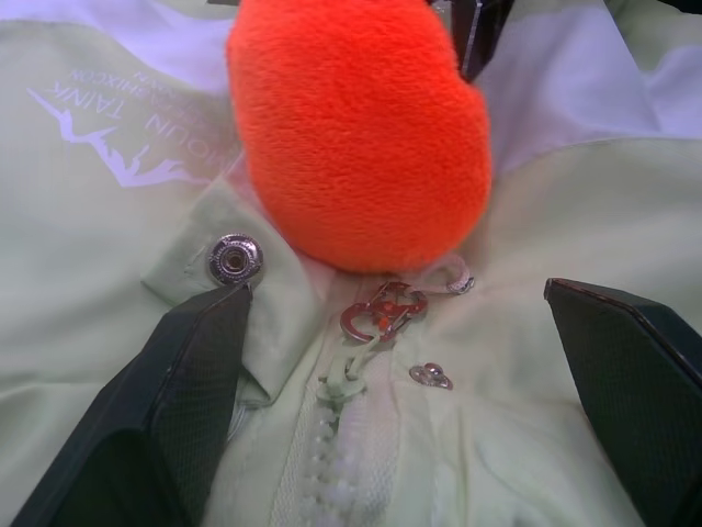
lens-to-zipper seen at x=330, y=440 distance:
9 cm
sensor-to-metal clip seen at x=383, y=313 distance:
12 cm
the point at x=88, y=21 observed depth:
16 cm
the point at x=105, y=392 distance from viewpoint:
6 cm
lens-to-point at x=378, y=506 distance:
7 cm
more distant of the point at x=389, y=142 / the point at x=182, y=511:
the point at x=389, y=142
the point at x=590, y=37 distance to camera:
15 cm
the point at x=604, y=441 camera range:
8 cm
